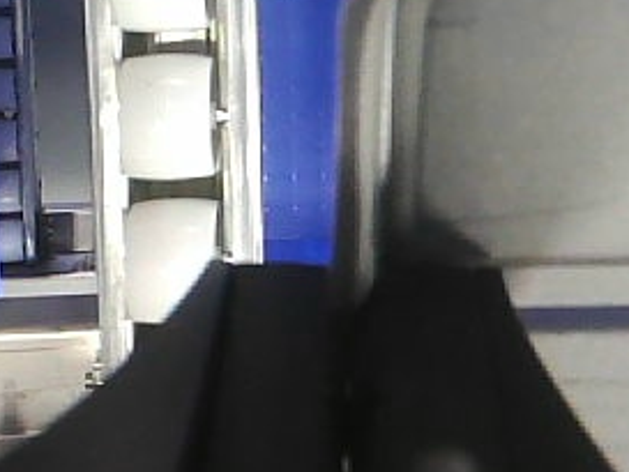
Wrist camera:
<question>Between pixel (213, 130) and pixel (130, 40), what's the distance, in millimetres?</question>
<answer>Approximately 27 mm</answer>
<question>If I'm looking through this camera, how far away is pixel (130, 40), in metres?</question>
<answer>Approximately 0.246 m</answer>
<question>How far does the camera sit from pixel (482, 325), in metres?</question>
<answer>Approximately 0.102 m</answer>
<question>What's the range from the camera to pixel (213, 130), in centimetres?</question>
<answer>Approximately 24.9 cm</answer>
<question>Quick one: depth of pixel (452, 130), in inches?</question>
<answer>Approximately 4.5 in</answer>
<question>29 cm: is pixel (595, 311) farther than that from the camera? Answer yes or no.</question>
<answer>No</answer>
